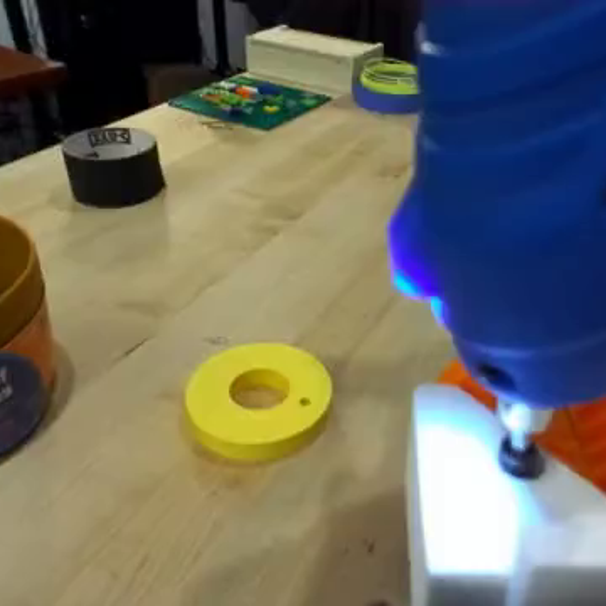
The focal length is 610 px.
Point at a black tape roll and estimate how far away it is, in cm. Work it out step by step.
Pixel: (111, 154)
Endpoints: (70, 177), (157, 156)
Apparent span = √((157 − 70)² + (177 − 156)²) = 89 px
Real span ≈ 7.9 cm
Distance = focal length × real span / apparent span = 610 × 7.9 / 89 = 54.1 cm
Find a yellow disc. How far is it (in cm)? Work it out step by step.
Pixel: (249, 435)
Endpoints: (186, 402), (329, 402)
Apparent span = 329 − 186 = 143 px
Real span ≈ 8.4 cm
Distance = focal length × real span / apparent span = 610 × 8.4 / 143 = 35.8 cm
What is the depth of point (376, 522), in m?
0.323
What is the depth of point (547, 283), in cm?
10.4
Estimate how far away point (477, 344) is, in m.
0.123
